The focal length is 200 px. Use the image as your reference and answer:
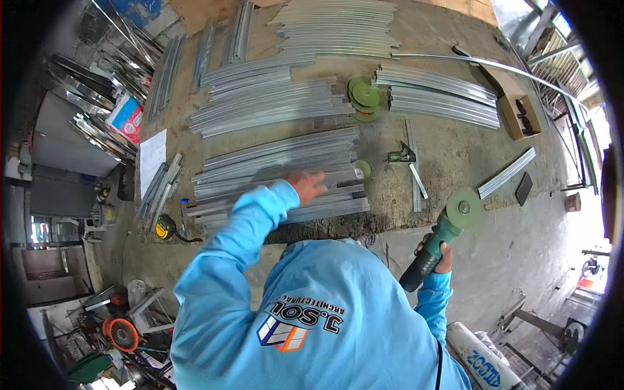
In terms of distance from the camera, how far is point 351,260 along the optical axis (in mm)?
369

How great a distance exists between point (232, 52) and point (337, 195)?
0.75 meters

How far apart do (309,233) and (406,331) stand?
0.43 meters

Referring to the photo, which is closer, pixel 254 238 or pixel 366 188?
pixel 254 238

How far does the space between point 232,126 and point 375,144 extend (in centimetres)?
48.8

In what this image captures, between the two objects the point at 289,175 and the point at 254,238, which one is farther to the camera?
the point at 289,175

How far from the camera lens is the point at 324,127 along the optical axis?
0.63m

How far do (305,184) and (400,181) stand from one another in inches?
12.38

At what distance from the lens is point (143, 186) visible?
687 mm

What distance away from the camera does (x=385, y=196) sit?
23.13 inches

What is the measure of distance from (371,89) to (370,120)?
0.407ft

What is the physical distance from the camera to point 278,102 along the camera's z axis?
0.62 m

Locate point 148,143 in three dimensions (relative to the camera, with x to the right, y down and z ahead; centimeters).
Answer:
(-78.0, -24.0, 69.6)

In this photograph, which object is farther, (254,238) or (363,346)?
(254,238)

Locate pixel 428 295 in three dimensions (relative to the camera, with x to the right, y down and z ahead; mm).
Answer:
(285, 249, 381)

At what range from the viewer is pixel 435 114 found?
0.57 meters

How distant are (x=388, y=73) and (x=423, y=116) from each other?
0.19 m

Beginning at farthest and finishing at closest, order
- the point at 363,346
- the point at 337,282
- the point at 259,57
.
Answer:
the point at 259,57 → the point at 337,282 → the point at 363,346

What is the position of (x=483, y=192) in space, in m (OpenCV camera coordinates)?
(0.610, -0.004, 0.515)

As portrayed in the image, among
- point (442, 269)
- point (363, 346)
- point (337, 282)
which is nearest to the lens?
point (363, 346)

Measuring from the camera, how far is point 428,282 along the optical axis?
0.40m

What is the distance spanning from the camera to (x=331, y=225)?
601 mm

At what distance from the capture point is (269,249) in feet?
4.29
